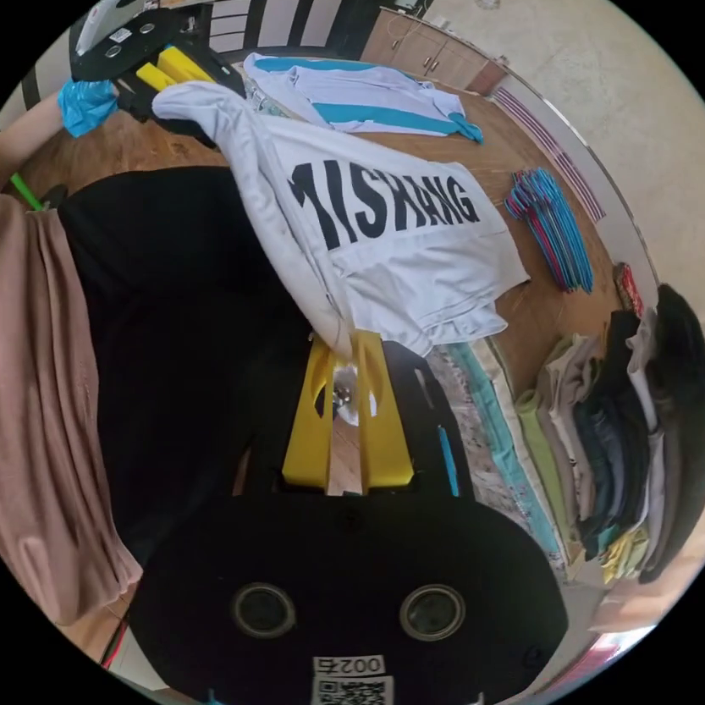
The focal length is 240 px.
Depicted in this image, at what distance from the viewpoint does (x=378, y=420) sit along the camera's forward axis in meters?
0.077

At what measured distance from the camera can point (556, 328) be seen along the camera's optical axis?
0.480m

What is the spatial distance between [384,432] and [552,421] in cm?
44.6

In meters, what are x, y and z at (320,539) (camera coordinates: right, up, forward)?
(-0.007, -0.041, 0.043)

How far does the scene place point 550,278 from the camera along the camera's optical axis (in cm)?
51.8

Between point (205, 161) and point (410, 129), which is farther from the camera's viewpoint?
point (205, 161)

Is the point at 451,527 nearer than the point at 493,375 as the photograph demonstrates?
Yes

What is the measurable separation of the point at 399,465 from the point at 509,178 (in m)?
0.973

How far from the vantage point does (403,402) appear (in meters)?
0.083

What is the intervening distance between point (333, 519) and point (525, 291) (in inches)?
23.07

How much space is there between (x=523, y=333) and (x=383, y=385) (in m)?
0.474

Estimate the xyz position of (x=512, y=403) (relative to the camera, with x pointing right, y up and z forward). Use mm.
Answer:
(299, -99, 383)

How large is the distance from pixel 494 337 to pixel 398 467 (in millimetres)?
397

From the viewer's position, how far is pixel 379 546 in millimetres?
42

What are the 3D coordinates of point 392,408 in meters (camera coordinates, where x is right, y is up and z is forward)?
(0.014, -0.019, 0.081)

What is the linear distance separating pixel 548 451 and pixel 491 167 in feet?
2.669

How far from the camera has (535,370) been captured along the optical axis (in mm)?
416

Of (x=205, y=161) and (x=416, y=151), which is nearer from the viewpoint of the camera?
(x=416, y=151)

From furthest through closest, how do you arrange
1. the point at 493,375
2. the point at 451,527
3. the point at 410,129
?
the point at 410,129 → the point at 493,375 → the point at 451,527

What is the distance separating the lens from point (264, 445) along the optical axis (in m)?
0.067

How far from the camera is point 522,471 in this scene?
1.352 ft

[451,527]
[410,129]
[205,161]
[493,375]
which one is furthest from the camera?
[205,161]

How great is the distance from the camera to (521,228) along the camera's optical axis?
1.666 feet
